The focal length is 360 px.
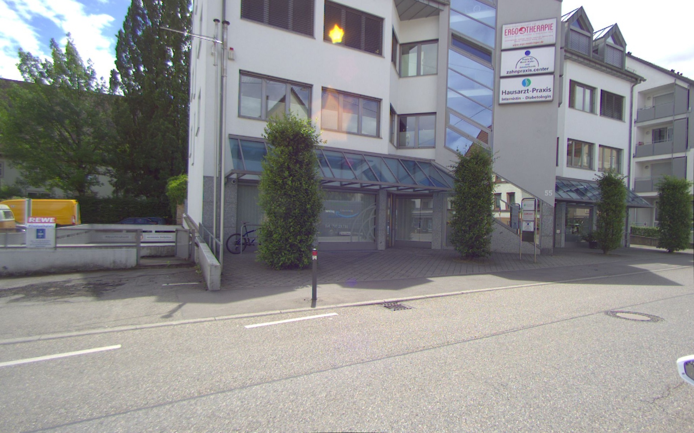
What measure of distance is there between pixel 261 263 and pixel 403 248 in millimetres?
6676

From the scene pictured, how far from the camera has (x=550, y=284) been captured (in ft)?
27.7

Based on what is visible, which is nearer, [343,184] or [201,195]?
[201,195]

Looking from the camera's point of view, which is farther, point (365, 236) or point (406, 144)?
point (406, 144)

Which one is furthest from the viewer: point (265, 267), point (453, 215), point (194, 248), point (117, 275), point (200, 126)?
point (453, 215)

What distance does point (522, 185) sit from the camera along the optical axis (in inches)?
576

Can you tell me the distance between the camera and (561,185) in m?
23.1

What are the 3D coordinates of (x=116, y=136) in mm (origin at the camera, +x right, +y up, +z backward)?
(-22987, 7803, -35061)

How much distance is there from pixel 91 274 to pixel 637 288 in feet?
40.4

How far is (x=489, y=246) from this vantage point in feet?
49.3

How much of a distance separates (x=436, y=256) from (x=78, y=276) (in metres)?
10.1

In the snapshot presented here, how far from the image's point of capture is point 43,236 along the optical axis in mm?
8266

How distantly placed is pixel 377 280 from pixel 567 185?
19820 millimetres

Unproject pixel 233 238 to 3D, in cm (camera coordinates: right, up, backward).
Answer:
(-377, -60, -1153)

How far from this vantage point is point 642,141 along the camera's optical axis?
101ft

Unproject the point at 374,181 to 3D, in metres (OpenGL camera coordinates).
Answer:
(0.89, 1.31, -12.70)

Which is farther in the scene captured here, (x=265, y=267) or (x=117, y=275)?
(x=265, y=267)

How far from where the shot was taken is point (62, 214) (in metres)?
24.3

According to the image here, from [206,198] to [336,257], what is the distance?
4.69m

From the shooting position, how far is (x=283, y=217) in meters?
9.11

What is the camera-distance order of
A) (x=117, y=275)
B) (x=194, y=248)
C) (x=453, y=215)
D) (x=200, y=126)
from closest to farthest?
(x=117, y=275) < (x=194, y=248) < (x=200, y=126) < (x=453, y=215)

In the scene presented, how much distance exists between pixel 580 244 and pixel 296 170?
59.6 ft

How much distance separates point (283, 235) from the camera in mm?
9189
